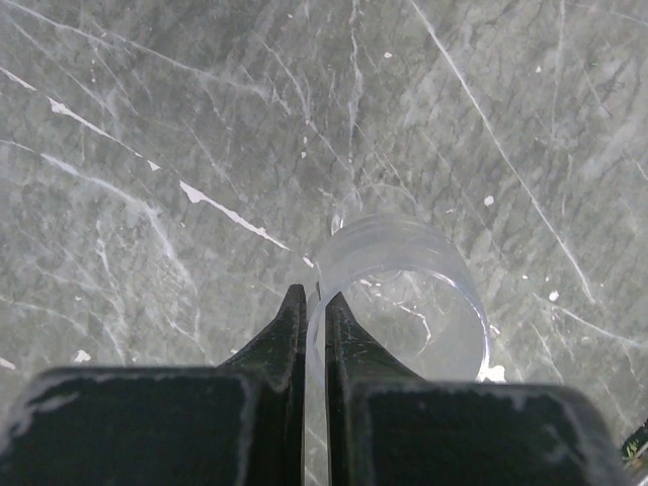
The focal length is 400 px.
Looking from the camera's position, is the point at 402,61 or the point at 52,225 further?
the point at 52,225

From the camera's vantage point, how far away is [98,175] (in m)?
0.311

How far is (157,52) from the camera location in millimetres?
290

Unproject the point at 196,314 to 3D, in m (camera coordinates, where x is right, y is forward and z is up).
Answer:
(-0.105, 0.331, -0.057)

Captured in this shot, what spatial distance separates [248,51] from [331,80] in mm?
64

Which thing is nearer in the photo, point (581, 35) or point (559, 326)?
point (581, 35)

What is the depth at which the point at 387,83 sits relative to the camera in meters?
0.288

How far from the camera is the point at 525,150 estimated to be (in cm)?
29.3

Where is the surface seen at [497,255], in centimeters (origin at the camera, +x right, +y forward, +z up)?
(13.7, 31.0, -0.8)

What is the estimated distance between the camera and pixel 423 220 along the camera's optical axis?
0.308 meters

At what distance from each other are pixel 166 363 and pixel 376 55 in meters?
0.301

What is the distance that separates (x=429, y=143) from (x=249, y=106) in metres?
0.137

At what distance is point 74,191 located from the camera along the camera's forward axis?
0.314 meters

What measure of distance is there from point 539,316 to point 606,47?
0.666 feet

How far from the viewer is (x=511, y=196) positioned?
300 mm

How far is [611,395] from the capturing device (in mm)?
329
